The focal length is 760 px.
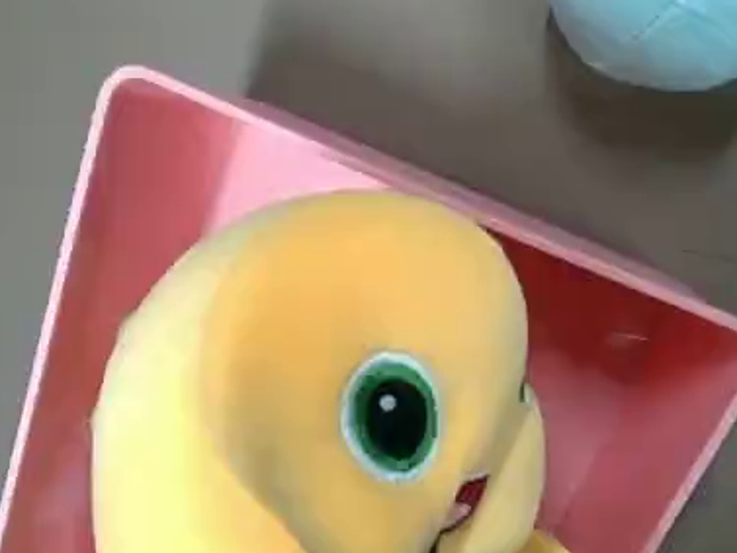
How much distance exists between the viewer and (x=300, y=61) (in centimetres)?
34.8

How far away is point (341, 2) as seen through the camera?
33.9 centimetres

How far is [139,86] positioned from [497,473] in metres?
0.18

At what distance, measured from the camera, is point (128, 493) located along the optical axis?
6.78 inches

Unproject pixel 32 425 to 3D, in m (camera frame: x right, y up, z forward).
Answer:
(-0.131, -0.058, 0.302)

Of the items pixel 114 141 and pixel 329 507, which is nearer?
pixel 329 507

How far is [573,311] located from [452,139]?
0.10 m

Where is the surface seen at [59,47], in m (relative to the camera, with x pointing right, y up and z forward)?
(-0.143, 0.106, 0.371)

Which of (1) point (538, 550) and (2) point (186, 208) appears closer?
(1) point (538, 550)

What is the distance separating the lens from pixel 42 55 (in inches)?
14.72

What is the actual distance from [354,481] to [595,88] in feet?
0.78

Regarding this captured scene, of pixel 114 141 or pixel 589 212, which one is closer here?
pixel 114 141

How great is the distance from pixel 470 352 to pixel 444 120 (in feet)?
0.67

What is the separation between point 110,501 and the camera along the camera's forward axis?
0.18 m

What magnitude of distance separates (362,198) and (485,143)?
18.1cm

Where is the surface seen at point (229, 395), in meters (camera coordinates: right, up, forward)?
(-0.027, -0.024, 0.152)

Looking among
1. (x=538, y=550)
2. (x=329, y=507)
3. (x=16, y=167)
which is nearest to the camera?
(x=329, y=507)

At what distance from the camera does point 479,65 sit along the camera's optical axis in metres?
0.33

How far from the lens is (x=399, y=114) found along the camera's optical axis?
344mm

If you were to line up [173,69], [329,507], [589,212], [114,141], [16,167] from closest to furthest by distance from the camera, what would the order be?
[329,507], [114,141], [589,212], [173,69], [16,167]

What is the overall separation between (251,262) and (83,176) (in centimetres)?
13.8

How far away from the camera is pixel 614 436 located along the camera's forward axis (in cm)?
34.0

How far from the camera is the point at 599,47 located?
0.28 m
